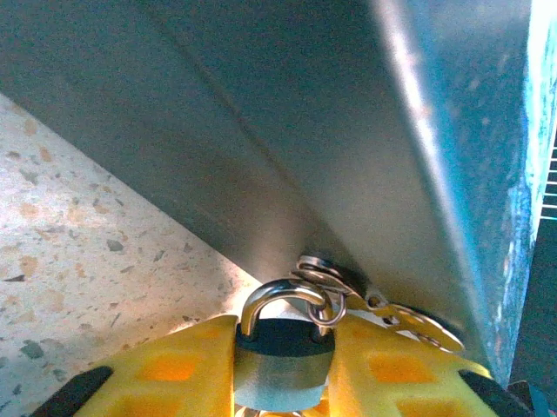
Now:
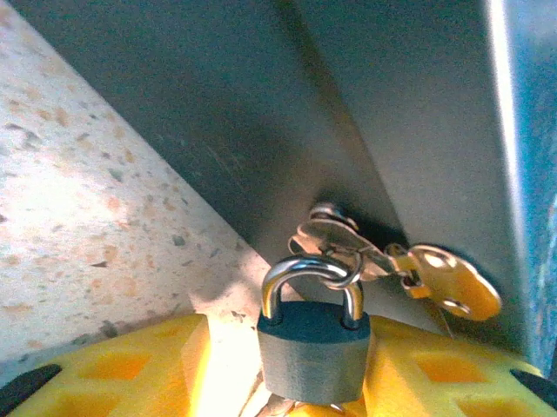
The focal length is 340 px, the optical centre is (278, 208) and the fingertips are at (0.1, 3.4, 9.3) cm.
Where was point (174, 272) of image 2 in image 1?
[111, 280]
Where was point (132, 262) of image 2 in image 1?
[58, 273]
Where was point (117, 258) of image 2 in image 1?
[38, 270]
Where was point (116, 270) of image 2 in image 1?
[37, 283]
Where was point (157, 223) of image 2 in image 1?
[87, 228]
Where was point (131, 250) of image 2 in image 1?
[56, 260]
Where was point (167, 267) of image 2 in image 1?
[102, 275]
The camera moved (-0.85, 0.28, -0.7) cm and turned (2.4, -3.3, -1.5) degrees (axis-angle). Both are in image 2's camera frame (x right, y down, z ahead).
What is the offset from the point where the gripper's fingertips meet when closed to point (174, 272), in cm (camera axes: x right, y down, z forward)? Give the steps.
Match in image 1: (111, 280)
Lens distortion: small
Without the rotation = (111, 280) rotated by (-2.4, 3.3, 1.5) degrees = (131, 289)
Disparity in x = 131 - 174 = -43 px
Pixels from centre = 131 - 278 = -147 px
Depth = (focal length * move right - pixels from centre * move ahead) / disparity = (340 * (-0.85) - (-147) * (-0.7)) / (-43) = (-289 - 102.9) / (-43) = -391.9 / (-43) = 9.1 cm
Right of the camera = (x - centre x) * depth / focal length = (174 - 278) * 9.1 / 340 = -2.8 cm
Down from the camera = (y - centre y) * depth / focal length = (272 - 208) * 9.1 / 340 = 1.7 cm
Offset = (right, down, depth) - fingertips = (-2.8, 1.7, 9.1) - (0.1, 3.4, 9.3) = (-2.9, -1.7, -0.2) cm
Between the fingers? maybe
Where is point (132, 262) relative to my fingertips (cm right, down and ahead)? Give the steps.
Match in image 1: (58, 273)
Lens distortion: small
Without the rotation = (58, 273) rotated by (-2.4, 3.3, 1.5) degrees = (81, 280)
Disparity in x = 81 - 132 = -51 px
Pixels from centre = 81 - 278 = -197 px
Depth = (focal length * move right - pixels from centre * move ahead) / disparity = (340 * (-0.85) - (-197) * (-0.7)) / (-51) = (-289 - 137.9) / (-51) = -426.9 / (-51) = 8.4 cm
Right of the camera = (x - centre x) * depth / focal length = (132 - 278) * 8.4 / 340 = -3.6 cm
Down from the camera = (y - centre y) * depth / focal length = (262 - 208) * 8.4 / 340 = 1.3 cm
Offset = (right, down, depth) - fingertips = (-3.6, 1.3, 8.4) - (0.1, 3.4, 9.3) = (-3.7, -2.1, -0.9) cm
Between the fingers? no
